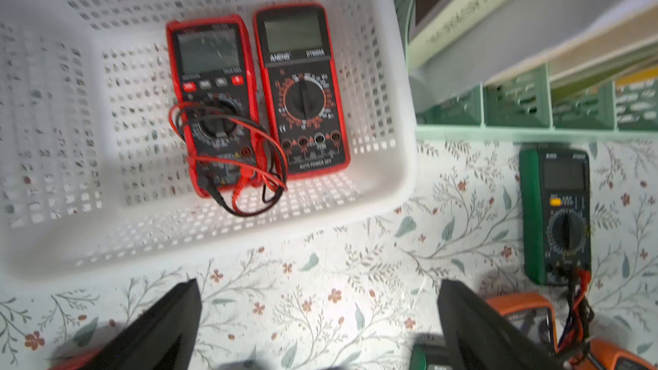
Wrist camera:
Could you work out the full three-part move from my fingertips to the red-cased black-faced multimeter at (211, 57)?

left: 10.5 cm; up: 4.9 cm; forward: 20.7 cm

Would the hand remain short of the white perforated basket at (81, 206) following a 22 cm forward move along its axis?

no

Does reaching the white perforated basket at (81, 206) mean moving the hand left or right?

left

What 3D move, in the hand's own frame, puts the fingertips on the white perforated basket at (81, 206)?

left: 22.3 cm; down: 6.7 cm; forward: 13.2 cm

